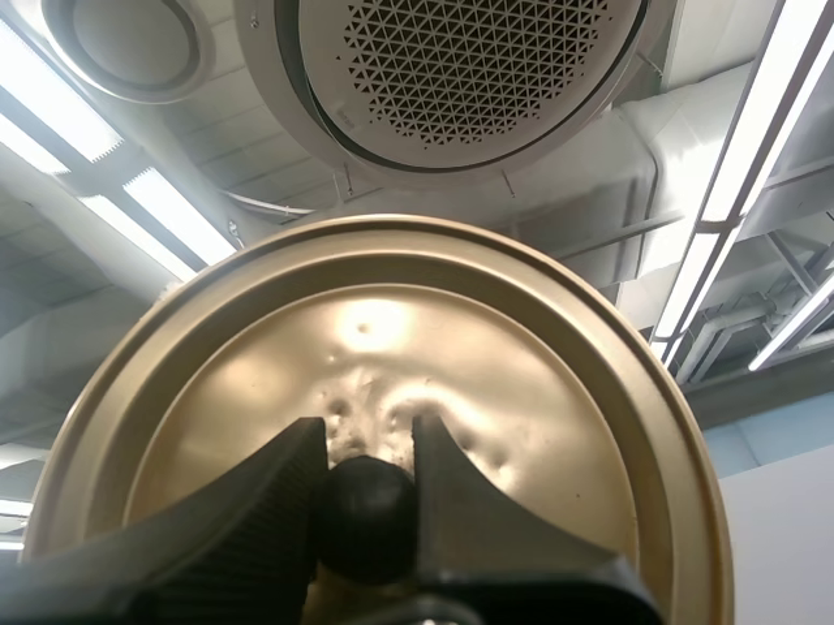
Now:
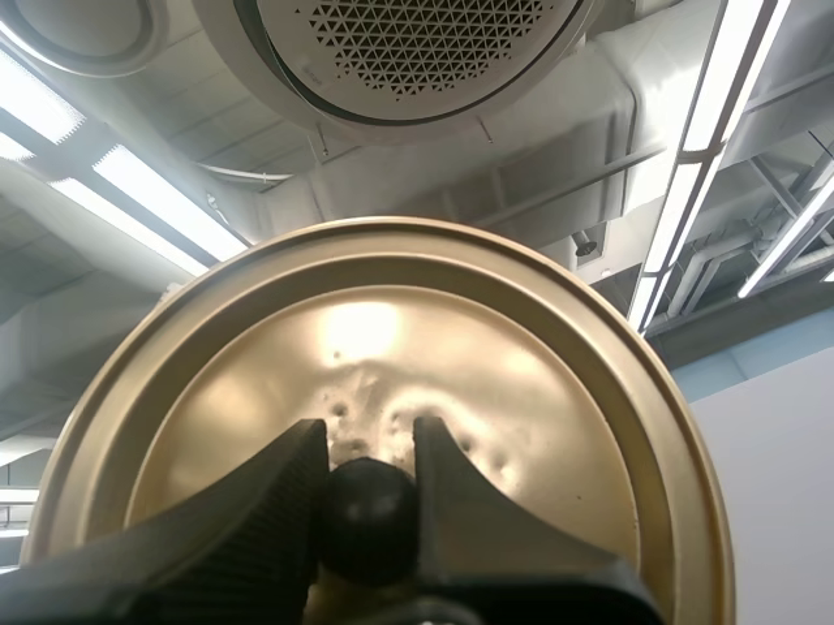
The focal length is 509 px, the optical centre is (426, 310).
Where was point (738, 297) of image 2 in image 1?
[748, 369]
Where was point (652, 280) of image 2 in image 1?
[662, 345]
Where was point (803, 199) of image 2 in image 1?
[818, 278]
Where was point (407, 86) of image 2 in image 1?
[436, 136]
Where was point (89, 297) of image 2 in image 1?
[100, 311]
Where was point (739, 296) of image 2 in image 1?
[750, 368]
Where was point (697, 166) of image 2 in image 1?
[715, 235]
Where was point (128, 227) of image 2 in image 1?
[149, 246]
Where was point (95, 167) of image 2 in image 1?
[126, 186]
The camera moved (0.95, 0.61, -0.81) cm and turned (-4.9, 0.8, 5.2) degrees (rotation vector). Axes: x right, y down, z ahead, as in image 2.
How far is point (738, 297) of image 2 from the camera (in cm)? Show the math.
Same point in image 1: (748, 369)
Lens distortion: small
Without the rotation = (748, 369) rotated by (4.9, -0.8, -5.2) degrees = (739, 296)
Shift in x = 739 - 738 = 1 px, too small to triangulate
Depth ≈ 514.4 cm
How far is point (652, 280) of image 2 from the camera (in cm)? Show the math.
Same point in image 1: (662, 345)
Lens distortion: small
Without the rotation = (662, 345) rotated by (4.9, -0.8, -5.2) degrees = (654, 280)
Shift in x = 654 - 652 = 2 px, too small to triangulate
Depth ≈ 314.4 cm
